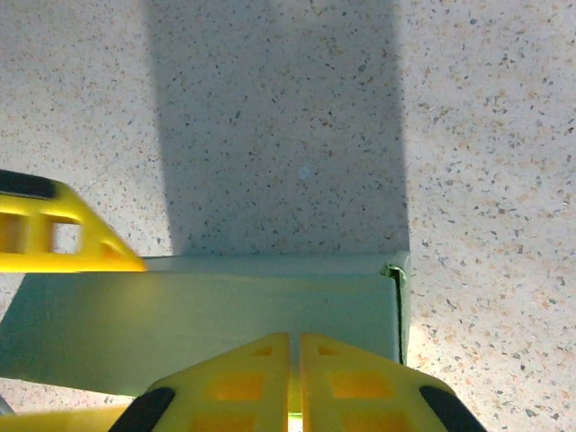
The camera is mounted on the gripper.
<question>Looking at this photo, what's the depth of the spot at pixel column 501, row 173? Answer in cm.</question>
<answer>18 centimeters.</answer>
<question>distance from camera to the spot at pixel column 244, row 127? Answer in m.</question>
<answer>0.24 meters.</answer>
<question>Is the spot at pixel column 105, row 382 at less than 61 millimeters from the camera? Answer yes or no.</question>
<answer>No.</answer>
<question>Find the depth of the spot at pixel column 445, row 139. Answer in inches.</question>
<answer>8 inches.</answer>
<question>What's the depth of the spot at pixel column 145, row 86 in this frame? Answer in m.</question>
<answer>0.27 meters.</answer>
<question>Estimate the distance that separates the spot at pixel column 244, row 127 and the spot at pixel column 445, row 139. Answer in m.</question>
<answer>0.13 meters.</answer>
